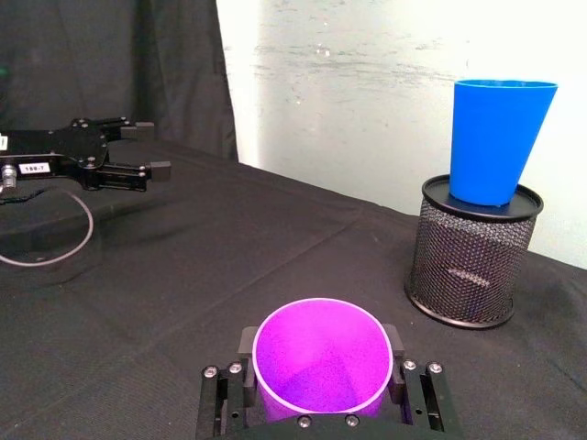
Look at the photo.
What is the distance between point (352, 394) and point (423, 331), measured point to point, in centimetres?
Around 13.7 centimetres.
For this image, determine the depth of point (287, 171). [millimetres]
1017 millimetres from the camera.
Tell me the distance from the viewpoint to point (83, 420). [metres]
Its depth is about 0.211 metres.
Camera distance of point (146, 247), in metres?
I'd estimate 0.398 metres.
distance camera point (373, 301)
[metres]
0.314 metres from the camera.
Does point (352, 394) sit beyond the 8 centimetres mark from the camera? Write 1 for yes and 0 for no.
1
